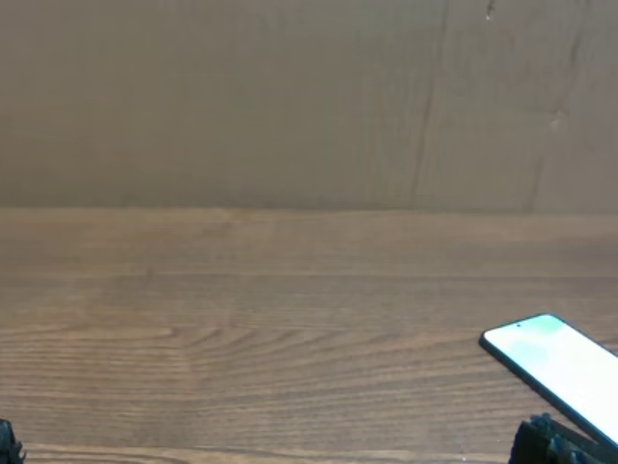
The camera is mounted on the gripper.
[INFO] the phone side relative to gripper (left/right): right
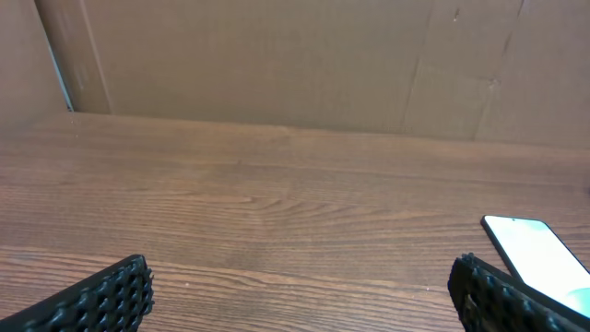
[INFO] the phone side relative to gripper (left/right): right
